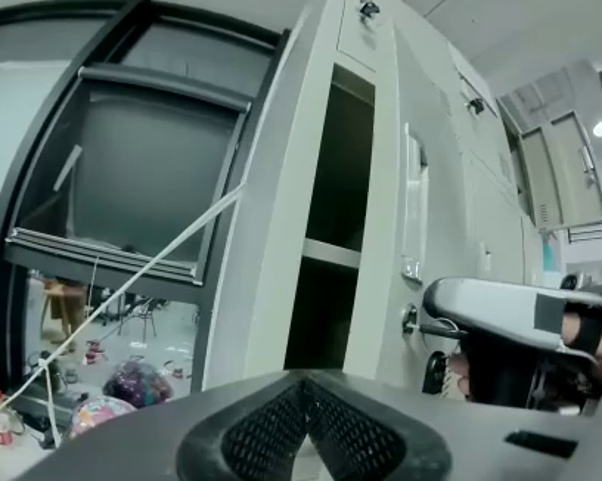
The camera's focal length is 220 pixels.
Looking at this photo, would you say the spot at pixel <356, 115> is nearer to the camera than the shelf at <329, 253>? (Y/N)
N
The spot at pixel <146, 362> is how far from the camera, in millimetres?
~878 mm
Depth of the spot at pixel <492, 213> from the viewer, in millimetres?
~341 mm
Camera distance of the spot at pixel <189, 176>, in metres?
~0.90 m
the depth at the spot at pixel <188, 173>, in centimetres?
~89 cm
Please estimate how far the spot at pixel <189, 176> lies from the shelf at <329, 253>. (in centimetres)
~88 cm
